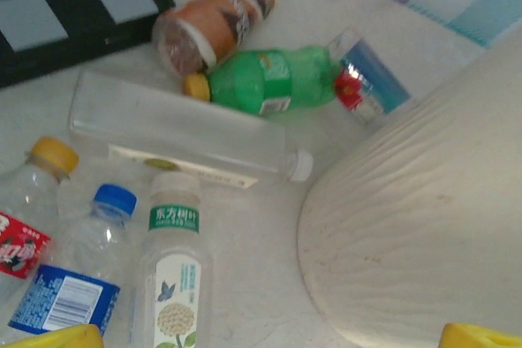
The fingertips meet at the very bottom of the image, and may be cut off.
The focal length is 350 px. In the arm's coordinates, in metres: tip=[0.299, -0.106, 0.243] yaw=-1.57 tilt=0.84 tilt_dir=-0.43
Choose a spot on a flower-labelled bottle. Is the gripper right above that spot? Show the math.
Flower-labelled bottle: pixel (174, 308)
Where the gripper would land: (170, 327)
Gap right in the picture ≈ 0.002 m
Gap up in the picture ≈ 0.012 m
Picture right, in the arm's axes = (cos(yaw), sin(yaw)) = (cos(-1.57), sin(-1.57)) = (0.001, -1.000)
Picture up, in the arm's axes = (-sin(yaw), cos(yaw)) = (1.000, 0.001)
Move = gap right · picture right + gap up · picture up = 0.002 · (0.001, -1.000) + 0.012 · (1.000, 0.001) = (0.012, -0.002) m
New position = tip + move = (0.299, -0.106) + (0.012, -0.002) = (0.311, -0.108) m
Length of the move = √(0.012² + (-0.002)²) = 0.012 m
Lined up (within 0.02 m)? 0.012 < 0.02, so yes
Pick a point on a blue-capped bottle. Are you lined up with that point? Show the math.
Blue-capped bottle: pixel (74, 282)
Where the gripper would land: (170, 327)
Gap right in the picture ≈ -0.061 m
Gap up in the picture ≈ 0.028 m
Picture right, in the arm's axes = (cos(yaw), sin(yaw)) = (cos(-1.57), sin(-1.57)) = (0.001, -1.000)
Picture up, in the arm's axes = (-sin(yaw), cos(yaw)) = (1.000, 0.001)
Move = gap right · picture right + gap up · picture up = -0.061 · (0.001, -1.000) + 0.028 · (1.000, 0.001) = (0.028, 0.061) m
New position = tip + move = (0.299, -0.106) + (0.028, 0.061) = (0.327, -0.045) m
Length of the move = √(0.028² + 0.061²) = 0.067 m
Lined up (within 0.02 m)? 0.067 ≥ 0.02, so no
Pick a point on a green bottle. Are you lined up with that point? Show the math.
Green bottle: pixel (268, 80)
Where the gripper would land: (170, 327)
Gap right in the picture ≈ 0.071 m
Gap up in the picture ≈ 0.209 m
Picture right, in the arm's axes = (cos(yaw), sin(yaw)) = (cos(-1.57), sin(-1.57)) = (0.001, -1.000)
Picture up, in the arm's axes = (-sin(yaw), cos(yaw)) = (1.000, 0.001)
Move = gap right · picture right + gap up · picture up = 0.071 · (0.001, -1.000) + 0.209 · (1.000, 0.001) = (0.209, -0.071) m
New position = tip + move = (0.299, -0.106) + (0.209, -0.071) = (0.508, -0.177) m
Length of the move = √(0.209² + (-0.071)²) = 0.221 m
Lined up (within 0.02 m)? 0.221 ≥ 0.02, so no
